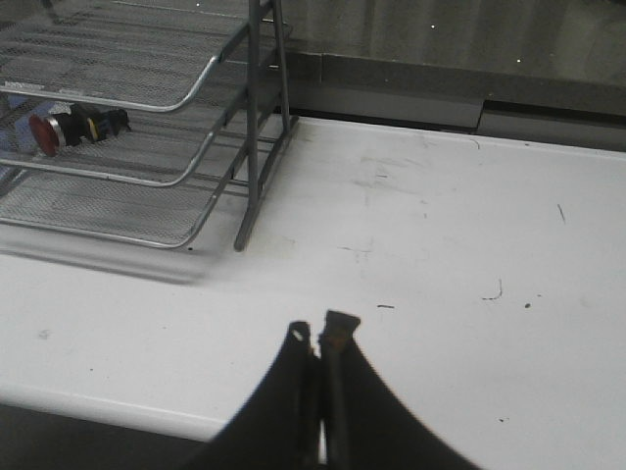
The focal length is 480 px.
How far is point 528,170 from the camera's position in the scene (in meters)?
0.62

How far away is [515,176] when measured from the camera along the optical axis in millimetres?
605

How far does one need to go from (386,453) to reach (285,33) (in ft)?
1.90

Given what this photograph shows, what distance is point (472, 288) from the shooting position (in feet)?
1.50

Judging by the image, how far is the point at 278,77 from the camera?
1.937 feet

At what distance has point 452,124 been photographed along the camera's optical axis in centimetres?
67.9

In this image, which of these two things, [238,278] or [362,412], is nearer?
[362,412]

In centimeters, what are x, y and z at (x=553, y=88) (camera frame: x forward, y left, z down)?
(61.0, -30.2, -18.4)

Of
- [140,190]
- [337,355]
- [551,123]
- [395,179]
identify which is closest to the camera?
[337,355]

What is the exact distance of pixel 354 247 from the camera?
1.617 feet

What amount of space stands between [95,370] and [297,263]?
0.20 meters

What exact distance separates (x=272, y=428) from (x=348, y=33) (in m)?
0.70

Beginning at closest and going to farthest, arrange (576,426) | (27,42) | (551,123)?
(576,426)
(27,42)
(551,123)

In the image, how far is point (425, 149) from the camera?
0.65 meters

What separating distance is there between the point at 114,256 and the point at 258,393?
42.5 cm

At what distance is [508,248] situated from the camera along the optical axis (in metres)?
0.50

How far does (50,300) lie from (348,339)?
0.40 m

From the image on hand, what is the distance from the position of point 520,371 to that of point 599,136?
41.9 centimetres

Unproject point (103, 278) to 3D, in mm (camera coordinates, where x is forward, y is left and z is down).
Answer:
(445, 192, 39)

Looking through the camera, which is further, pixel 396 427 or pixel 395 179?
pixel 395 179

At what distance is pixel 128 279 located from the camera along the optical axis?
44.5 cm

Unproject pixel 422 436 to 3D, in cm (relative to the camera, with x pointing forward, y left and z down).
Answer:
(6.9, -1.5, 2.8)

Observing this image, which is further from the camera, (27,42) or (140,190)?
(140,190)
